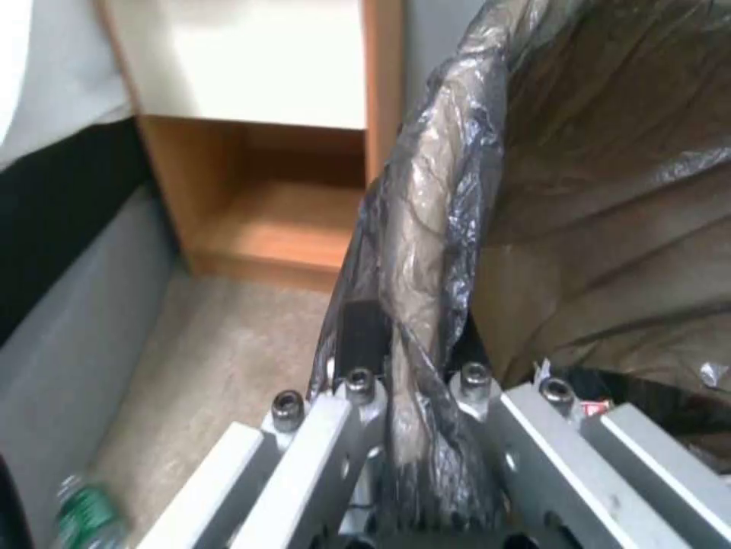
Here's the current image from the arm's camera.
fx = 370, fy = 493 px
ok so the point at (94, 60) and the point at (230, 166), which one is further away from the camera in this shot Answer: The point at (230, 166)
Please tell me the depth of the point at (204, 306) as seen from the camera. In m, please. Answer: 0.742 m
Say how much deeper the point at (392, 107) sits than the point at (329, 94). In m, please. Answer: 0.160 m
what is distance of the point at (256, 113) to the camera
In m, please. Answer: 0.542 m
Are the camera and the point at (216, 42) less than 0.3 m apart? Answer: No
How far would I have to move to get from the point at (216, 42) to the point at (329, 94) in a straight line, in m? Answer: 0.154 m
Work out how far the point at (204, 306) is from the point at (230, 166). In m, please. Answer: 0.259 m
